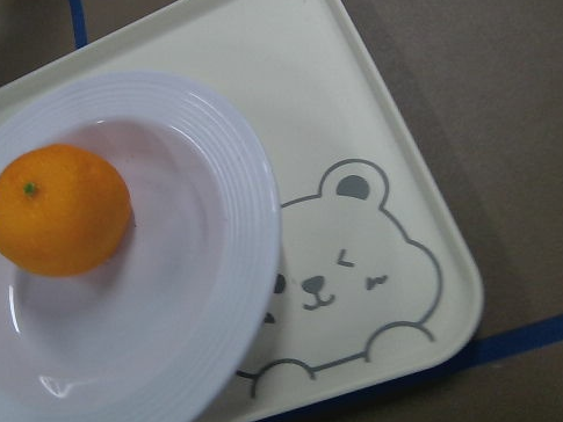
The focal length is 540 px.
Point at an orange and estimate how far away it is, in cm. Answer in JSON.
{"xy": [60, 208], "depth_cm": 25.0}
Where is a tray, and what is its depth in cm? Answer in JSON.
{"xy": [379, 299], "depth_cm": 24.7}
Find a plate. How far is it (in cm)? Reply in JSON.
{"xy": [100, 358], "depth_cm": 27.0}
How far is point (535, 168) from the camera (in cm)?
24.6
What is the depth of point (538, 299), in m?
0.225
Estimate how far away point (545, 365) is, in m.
0.215
